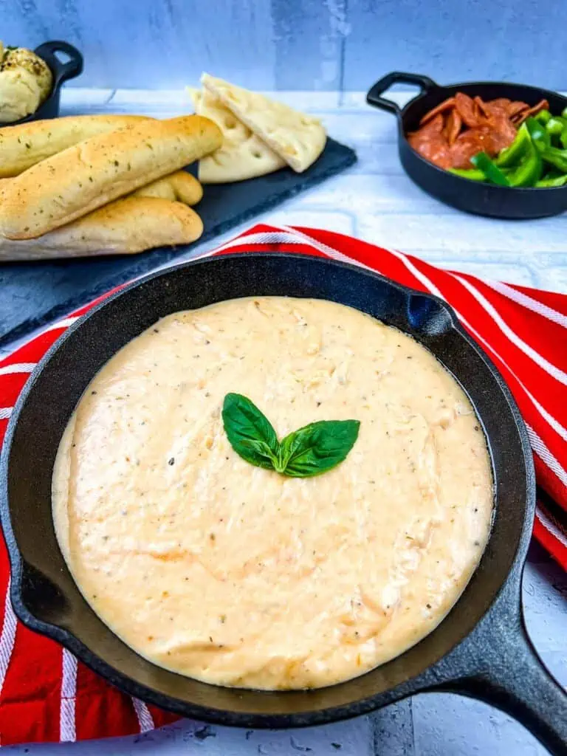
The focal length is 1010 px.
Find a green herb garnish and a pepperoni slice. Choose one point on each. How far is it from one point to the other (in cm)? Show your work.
Green herb garnish: at (291, 448), depth: about 50.1 cm
Pepperoni slice: at (432, 142), depth: about 77.3 cm
Offset across the image: about 24.1 cm
Depth offset = 77.3 - 50.1 = 27.2 cm
Straight-line distance = sqrt(offset across the image^2 + depth offset^2) = sqrt(24.1^2 + 27.2^2) = 36.3 cm
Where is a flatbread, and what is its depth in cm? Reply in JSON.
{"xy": [272, 122], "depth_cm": 77.6}
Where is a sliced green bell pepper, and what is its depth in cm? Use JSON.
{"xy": [528, 169], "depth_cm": 74.1}
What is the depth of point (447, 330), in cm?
54.2
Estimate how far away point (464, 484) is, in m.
0.506
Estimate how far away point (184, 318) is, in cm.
56.9
